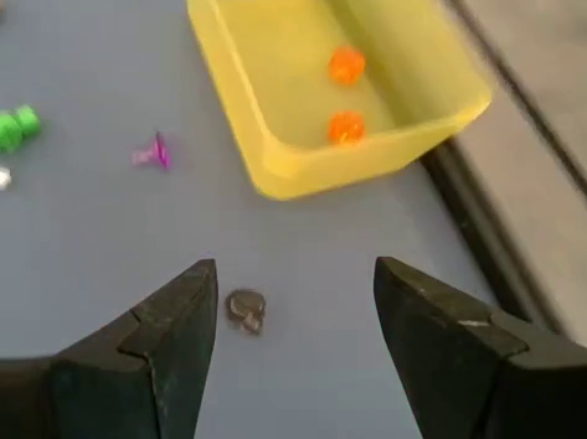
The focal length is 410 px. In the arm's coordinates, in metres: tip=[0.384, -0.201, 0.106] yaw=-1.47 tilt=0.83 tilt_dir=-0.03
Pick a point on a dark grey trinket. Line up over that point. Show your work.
Dark grey trinket: pixel (247, 308)
Going straight down, the gripper lands at: (245, 345)
Error right in the image ~ 0.000 m
Error up in the image ~ 0.017 m
Image right, in the arm's axes = (cos(yaw), sin(yaw)) = (cos(-1.47), sin(-1.47)) = (0.101, -0.995)
Image up, in the arm's axes = (-sin(yaw), cos(yaw)) = (0.995, 0.101)
Move = error right * image right + error up * image up = 0.000 * (0.101, -0.995) + 0.017 * (0.995, 0.101) = (0.017, 0.002) m
Target = tip + move = (0.384, -0.201) + (0.017, 0.002) = (0.401, -0.199) m
Distance to move = sqrt(0.017**2 + 0.002**2) = 0.017 m
Already lined up (within 0.02 m)? 0.017 < 0.02, so yes
